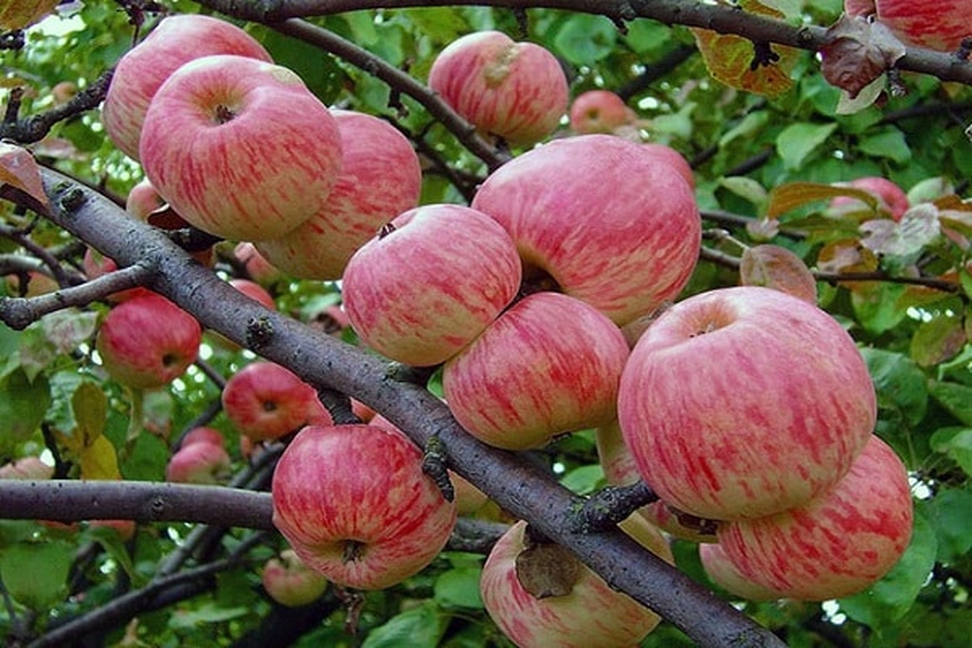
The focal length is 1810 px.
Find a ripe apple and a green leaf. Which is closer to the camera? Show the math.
Ripe apple: at (744, 404), depth ≈ 53.3 cm
Green leaf: at (896, 582), depth ≈ 74.8 cm
Compare the depths: 53.3 < 74.8
Closer to the camera: ripe apple
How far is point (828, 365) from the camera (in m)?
0.54
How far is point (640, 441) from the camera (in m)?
0.55
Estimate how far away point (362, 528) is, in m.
0.61
